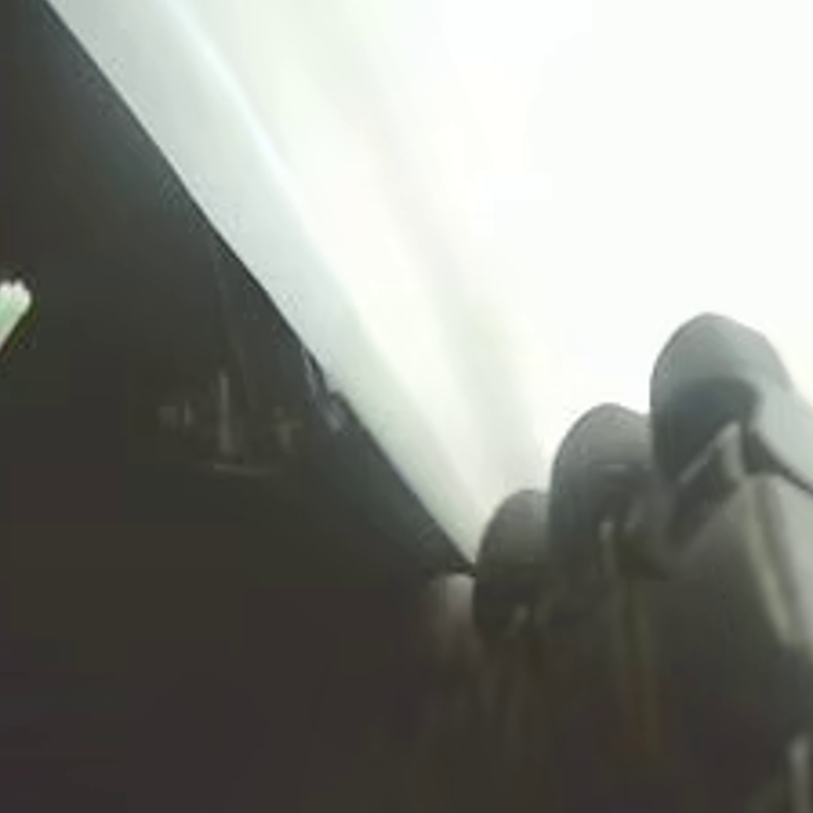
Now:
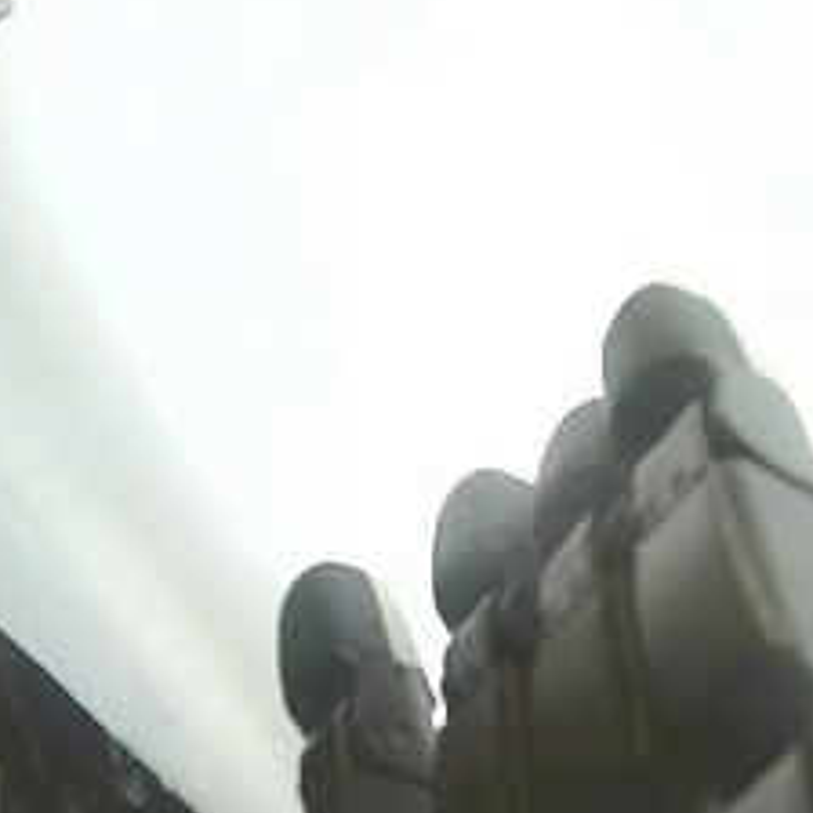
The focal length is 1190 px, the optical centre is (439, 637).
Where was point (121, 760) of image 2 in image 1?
[321, 387]
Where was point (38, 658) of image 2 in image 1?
[261, 284]
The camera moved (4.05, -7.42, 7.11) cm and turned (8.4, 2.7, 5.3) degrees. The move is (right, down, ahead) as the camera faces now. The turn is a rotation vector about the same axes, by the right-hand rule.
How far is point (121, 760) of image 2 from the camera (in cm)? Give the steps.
Match in image 1: (321, 387)
Lens distortion: small
With the camera's turn undone = (321, 387) rotated by (-8.4, -2.7, -5.3) degrees = (252, 578)
Parallax in y = 578 - 760 = -182 px
Pixels from centre = 578 - 637 = -59 px
Depth = (focal length × move down - pixels from centre × move ahead) / parallax = (1190 × (-7.42) - (-59) × 7.11) / (-182) = (-8829.8 - (-419.49)) / (-182) = -8410.31 / (-182) = 46.2 cm
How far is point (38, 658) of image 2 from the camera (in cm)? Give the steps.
Match in image 1: (261, 284)
Lens distortion: small
With the camera's turn undone = (261, 284) rotated by (-8.4, -2.7, -5.3) degrees = (186, 485)
Parallax in y = 485 - 658 = -173 px
Pixels from centre = 485 - 637 = -152 px
Depth = (focal length × move down - pixels from centre × move ahead) / parallax = (1190 × (-7.42) - (-152) × 7.11) / (-173) = (-8829.8 - (-1080.72)) / (-173) = -7749.08 / (-173) = 44.8 cm
